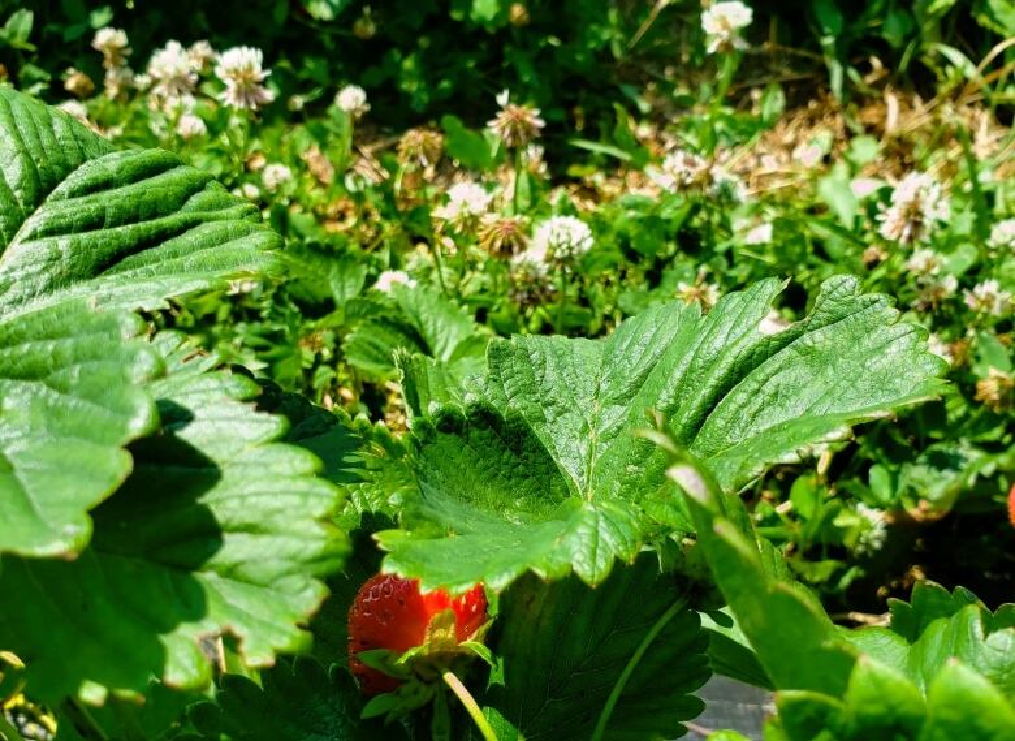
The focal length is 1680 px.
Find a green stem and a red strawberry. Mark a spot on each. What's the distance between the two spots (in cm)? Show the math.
Green stem: pixel (562, 301), depth ≈ 51.8 cm
Red strawberry: pixel (402, 623), depth ≈ 28.0 cm
Gap across the image ≈ 7.2 cm
Depth gap = 51.8 - 28.0 = 23.8 cm
Total distance = √(gap across the image² + depth gap²) = √(7.2² + 23.8²) = 24.9 cm
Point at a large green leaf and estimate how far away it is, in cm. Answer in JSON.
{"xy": [594, 403], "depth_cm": 30.8}
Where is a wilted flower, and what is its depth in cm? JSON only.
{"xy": [914, 210], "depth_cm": 53.4}
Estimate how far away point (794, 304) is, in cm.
57.8
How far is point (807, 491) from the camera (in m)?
0.493
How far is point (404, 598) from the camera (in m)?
0.280
